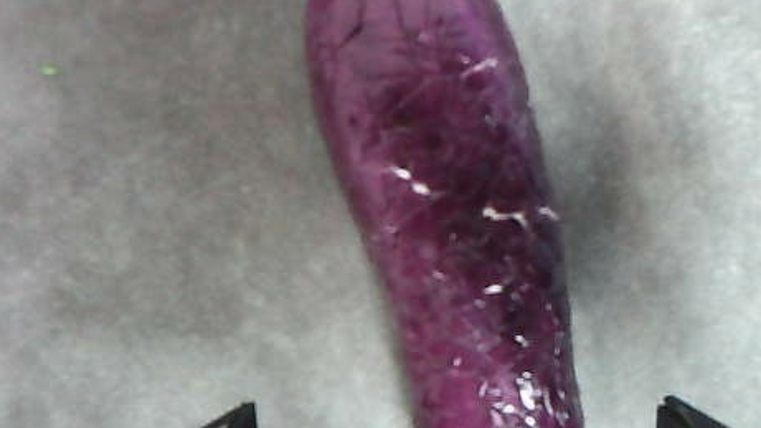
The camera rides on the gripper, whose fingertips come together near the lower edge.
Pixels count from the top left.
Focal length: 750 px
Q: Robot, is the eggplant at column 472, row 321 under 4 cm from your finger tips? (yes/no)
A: Yes
